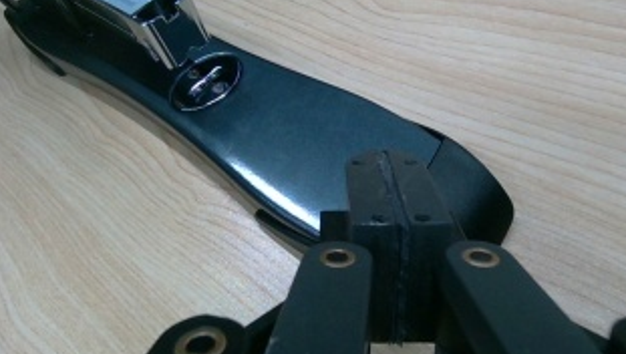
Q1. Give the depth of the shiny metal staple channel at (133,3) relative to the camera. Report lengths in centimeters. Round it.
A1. 14 centimeters.

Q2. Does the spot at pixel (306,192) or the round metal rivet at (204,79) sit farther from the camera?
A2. The round metal rivet at (204,79).

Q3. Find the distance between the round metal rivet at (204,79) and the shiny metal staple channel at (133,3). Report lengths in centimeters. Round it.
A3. 3 centimeters.

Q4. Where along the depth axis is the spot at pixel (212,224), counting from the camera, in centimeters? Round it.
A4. 14 centimeters.

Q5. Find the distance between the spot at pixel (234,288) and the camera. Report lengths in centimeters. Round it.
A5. 13 centimeters.

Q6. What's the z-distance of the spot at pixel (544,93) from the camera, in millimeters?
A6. 139 millimeters.

